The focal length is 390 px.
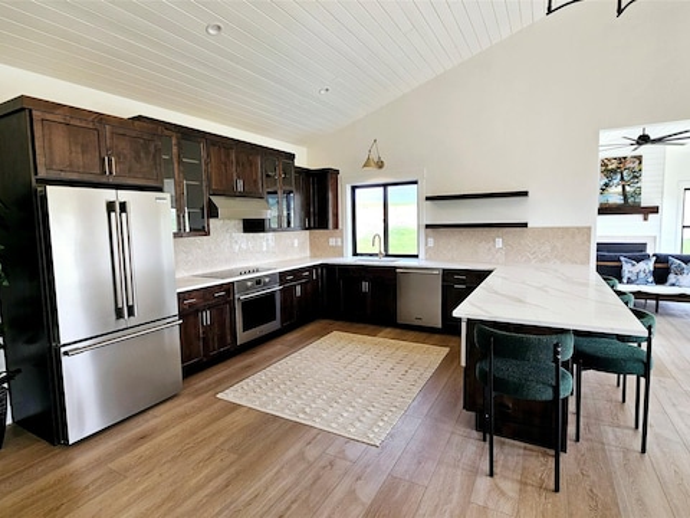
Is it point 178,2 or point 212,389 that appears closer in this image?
point 178,2

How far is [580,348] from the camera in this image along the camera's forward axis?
8.56 ft

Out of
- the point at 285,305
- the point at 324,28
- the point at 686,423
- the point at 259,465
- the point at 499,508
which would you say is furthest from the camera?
the point at 285,305

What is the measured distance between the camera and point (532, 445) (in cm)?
250

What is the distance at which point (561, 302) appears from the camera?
2.55 m

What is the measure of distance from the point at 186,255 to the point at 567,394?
12.0ft

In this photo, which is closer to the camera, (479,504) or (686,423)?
(479,504)

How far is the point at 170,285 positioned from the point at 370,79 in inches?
129

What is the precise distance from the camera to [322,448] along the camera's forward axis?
2.49 meters

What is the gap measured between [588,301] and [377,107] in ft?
13.0

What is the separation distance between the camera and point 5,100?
9.18ft

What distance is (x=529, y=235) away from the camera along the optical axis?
192 inches

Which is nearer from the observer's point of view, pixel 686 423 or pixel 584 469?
pixel 584 469

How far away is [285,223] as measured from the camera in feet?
17.2

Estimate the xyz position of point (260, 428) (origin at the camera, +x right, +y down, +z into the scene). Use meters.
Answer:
(-0.60, 1.19, 2.74)

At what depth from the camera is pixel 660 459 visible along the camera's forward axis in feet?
7.67

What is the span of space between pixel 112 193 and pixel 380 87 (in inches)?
138

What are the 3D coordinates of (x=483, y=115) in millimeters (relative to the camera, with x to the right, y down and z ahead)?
(1738, -1802, 4981)

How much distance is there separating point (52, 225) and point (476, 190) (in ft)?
14.7

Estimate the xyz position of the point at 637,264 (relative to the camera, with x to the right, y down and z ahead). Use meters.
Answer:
(4.51, 0.08, 6.19)

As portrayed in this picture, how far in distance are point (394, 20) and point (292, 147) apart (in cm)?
273

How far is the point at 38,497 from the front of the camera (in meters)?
2.05

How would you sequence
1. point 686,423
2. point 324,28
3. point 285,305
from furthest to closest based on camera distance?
point 285,305 > point 324,28 > point 686,423
